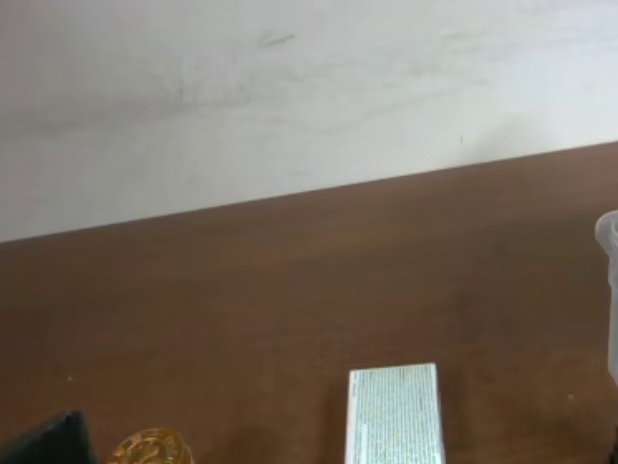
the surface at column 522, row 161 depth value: 0.601 meters
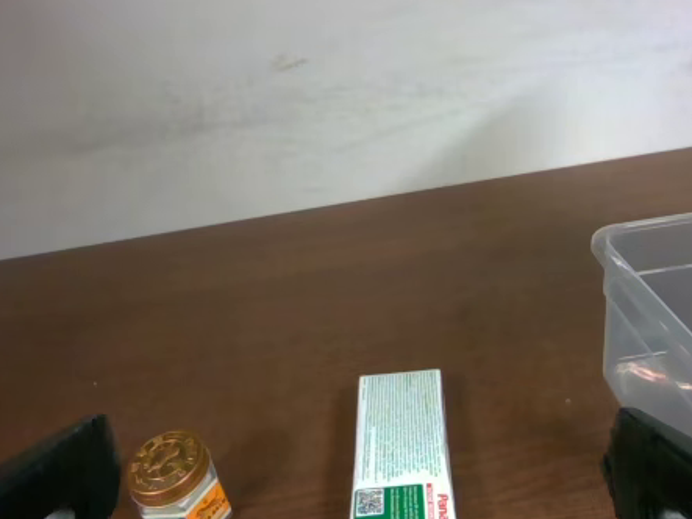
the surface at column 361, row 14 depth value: 0.534 meters
